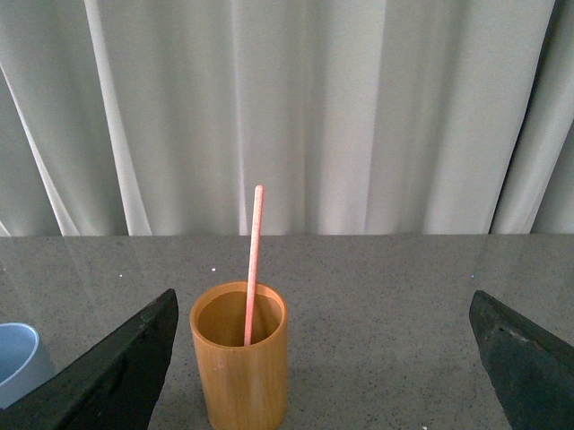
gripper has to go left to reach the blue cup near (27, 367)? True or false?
true
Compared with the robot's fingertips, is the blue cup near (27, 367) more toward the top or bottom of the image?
bottom
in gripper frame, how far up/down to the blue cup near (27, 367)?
down by 17.7 centimeters
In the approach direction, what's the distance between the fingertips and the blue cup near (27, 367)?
11.1 centimeters
